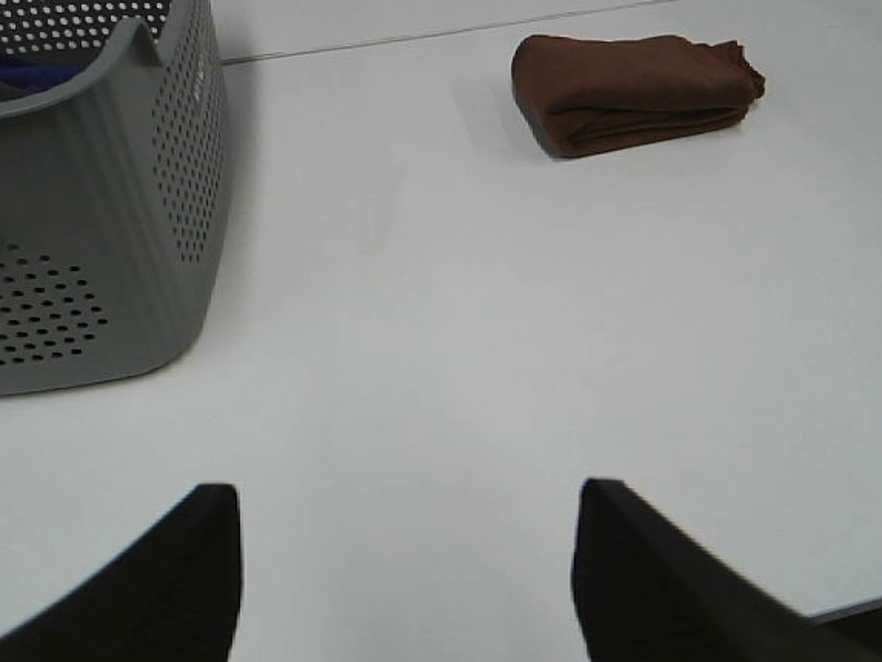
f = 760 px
In the tool frame, the basket at (88,185) is offset from the fingertips by 13.9 cm left, 1.3 cm up and 24.8 cm forward.
